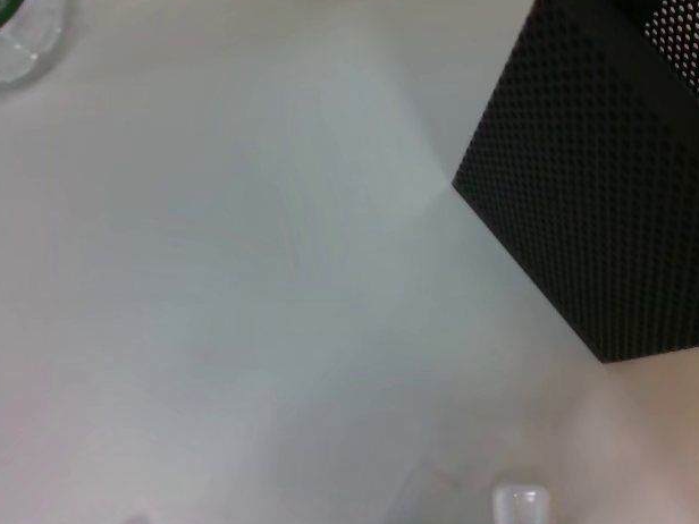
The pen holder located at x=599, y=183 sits fourteen centimetres from the camera.
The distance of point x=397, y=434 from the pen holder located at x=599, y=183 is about ten centimetres.
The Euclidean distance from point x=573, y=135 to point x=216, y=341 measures twelve centimetres.
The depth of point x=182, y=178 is twenty-two centimetres.
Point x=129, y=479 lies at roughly twenty centimetres from the camera.
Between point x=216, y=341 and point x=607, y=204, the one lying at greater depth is point x=216, y=341.
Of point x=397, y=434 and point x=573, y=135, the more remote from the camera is point x=397, y=434.
